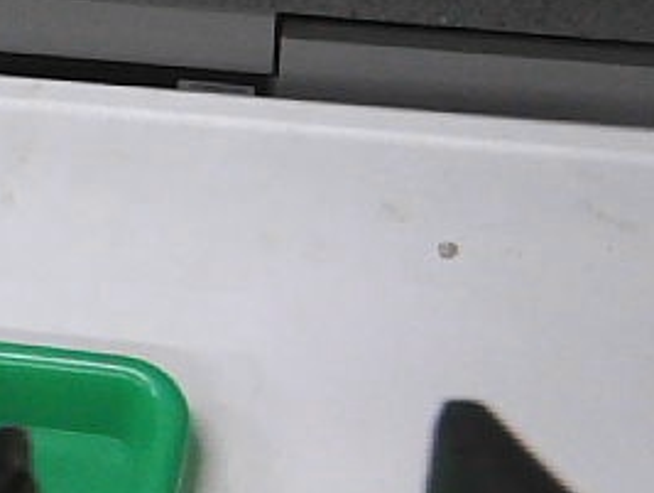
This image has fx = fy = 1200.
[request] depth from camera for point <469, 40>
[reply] 22.7 inches
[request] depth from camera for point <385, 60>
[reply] 23.1 inches
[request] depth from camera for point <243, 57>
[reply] 23.3 inches
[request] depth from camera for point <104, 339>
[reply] 19.0 inches
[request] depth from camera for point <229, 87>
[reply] 23.7 inches
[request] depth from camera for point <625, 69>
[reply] 23.0 inches
